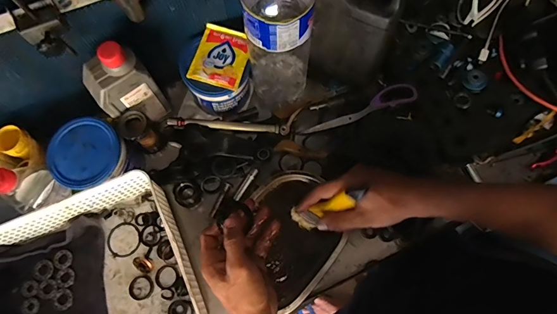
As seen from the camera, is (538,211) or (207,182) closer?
(538,211)

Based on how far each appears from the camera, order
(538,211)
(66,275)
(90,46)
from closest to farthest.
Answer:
(538,211) → (90,46) → (66,275)

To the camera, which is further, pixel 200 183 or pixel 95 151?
pixel 200 183

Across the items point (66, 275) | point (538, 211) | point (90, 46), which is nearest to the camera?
point (538, 211)

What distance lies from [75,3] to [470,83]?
54.8cm

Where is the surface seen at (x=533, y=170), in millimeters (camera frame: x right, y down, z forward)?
(410, 22, 575)

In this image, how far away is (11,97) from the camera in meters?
0.503

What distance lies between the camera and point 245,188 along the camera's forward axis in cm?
56.7

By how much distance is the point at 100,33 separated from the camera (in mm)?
480

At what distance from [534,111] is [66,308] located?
29.56 inches

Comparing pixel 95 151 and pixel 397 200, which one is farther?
pixel 95 151

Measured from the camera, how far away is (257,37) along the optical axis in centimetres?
43.6

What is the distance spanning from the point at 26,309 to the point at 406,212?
1.797 feet

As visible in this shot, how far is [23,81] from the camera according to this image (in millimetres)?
487

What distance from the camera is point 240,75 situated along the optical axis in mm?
536

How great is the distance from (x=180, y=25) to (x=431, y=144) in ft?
1.348

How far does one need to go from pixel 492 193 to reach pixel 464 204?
1.25 inches

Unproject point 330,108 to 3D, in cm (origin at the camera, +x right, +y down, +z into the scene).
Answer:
(8.8, -8.3, 61.2)

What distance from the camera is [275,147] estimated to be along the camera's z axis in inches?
23.47

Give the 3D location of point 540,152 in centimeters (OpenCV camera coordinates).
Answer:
(43.0, -0.8, 58.8)

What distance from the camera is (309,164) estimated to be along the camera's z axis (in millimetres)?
607

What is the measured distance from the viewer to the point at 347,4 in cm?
50.1

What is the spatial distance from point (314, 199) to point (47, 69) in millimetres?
404
